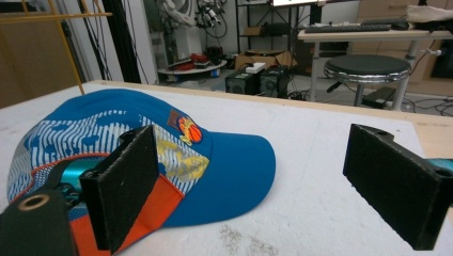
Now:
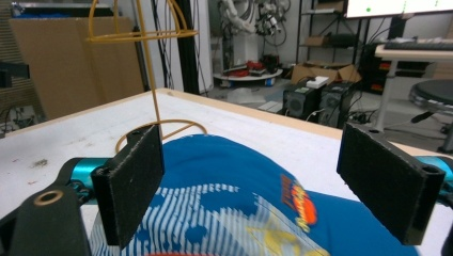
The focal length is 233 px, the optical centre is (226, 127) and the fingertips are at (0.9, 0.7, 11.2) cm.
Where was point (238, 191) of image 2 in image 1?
[126, 113]
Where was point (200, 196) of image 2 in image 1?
[96, 120]
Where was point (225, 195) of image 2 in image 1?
[116, 116]
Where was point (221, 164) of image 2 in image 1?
[116, 100]
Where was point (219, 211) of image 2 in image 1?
[109, 125]
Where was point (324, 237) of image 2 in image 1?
[207, 150]
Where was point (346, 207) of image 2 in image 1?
[233, 136]
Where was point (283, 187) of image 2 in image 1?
[171, 116]
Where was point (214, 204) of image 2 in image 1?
[106, 122]
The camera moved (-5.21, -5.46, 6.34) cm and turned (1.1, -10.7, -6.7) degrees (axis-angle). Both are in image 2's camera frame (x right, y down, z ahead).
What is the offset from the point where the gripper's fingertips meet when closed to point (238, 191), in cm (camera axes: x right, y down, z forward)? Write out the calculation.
Match in image 1: (126, 113)
Lens distortion: small
Without the rotation = (126, 113) rotated by (-1.1, 10.7, 6.7) degrees = (176, 110)
Shift in y = 110 - 191 = -81 px
Pixels from centre = 110 - 127 = -17 px
Depth = (focal length × move down - pixels from centre × move ahead) / shift = (233 × (-5.46) - (-17) × 6.34) / (-81) = (-1272.18 - (-107.78)) / (-81) = -1164.4 / (-81) = 14.4 cm
Right of the camera = (x - centre x) × depth / focal length = (238 - 226) × 14.4 / 233 = 0.7 cm
Down from the camera = (y - centre y) × depth / focal length = (191 - 127) × 14.4 / 233 = 4.0 cm
From the fingertips = (right, down, depth) - fingertips = (0.7, 4.0, 14.4) - (0.9, 0.7, 11.2) = (-0.2, 3.3, 3.2) cm
Between the fingers? no
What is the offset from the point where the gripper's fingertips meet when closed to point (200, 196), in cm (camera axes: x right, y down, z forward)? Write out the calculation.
Match in image 1: (96, 120)
Lens distortion: small
Without the rotation = (96, 120) rotated by (-1.1, 10.7, 6.7) degrees = (149, 113)
Shift in y = 113 - 196 = -83 px
Pixels from centre = 113 - 127 = -14 px
Depth = (focal length × move down - pixels from centre × move ahead) / shift = (233 × (-5.46) - (-14) × 6.34) / (-83) = (-1272.18 - (-88.76)) / (-83) = -1183.42 / (-83) = 14.3 cm
Right of the camera = (x - centre x) × depth / focal length = (200 - 226) × 14.3 / 233 = -1.6 cm
Down from the camera = (y - centre y) × depth / focal length = (196 - 127) × 14.3 / 233 = 4.2 cm
From the fingertips = (right, down, depth) - fingertips = (-1.6, 4.2, 14.3) - (0.9, 0.7, 11.2) = (-2.5, 3.5, 3.1) cm
Between the fingers? no
